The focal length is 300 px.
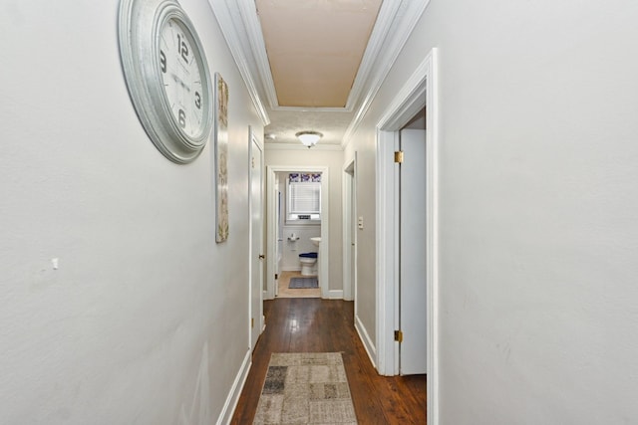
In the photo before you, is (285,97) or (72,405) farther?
(285,97)

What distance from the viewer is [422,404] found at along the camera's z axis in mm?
2029

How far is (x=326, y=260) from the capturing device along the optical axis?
470cm

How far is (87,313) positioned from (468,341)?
3.94 feet

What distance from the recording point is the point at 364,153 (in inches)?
121

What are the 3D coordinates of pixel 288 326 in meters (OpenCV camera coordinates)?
(-0.36, 1.35, 3.48)

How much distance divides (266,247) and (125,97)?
12.6ft

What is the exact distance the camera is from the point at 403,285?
2.33 meters

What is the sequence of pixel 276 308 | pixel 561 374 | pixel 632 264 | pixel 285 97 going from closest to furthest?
1. pixel 632 264
2. pixel 561 374
3. pixel 285 97
4. pixel 276 308

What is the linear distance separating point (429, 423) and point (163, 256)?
1449mm

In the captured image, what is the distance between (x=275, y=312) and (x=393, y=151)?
8.93 ft

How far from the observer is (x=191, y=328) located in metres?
1.28

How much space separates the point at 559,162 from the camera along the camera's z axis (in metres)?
0.72

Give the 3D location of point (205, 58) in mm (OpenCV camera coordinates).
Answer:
(-521, -712, 1363)

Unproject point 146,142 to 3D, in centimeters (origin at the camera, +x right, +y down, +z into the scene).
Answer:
(-52, -21, 89)

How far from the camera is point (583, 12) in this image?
659mm

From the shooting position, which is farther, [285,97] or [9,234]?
[285,97]

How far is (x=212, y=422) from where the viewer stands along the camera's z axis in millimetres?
1550

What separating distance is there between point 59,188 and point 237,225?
1526mm

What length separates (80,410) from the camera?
25.2 inches

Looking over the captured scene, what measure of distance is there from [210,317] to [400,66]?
185 cm

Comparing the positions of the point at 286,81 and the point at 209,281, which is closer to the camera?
the point at 209,281

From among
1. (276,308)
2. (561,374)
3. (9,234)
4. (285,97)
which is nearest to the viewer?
(9,234)
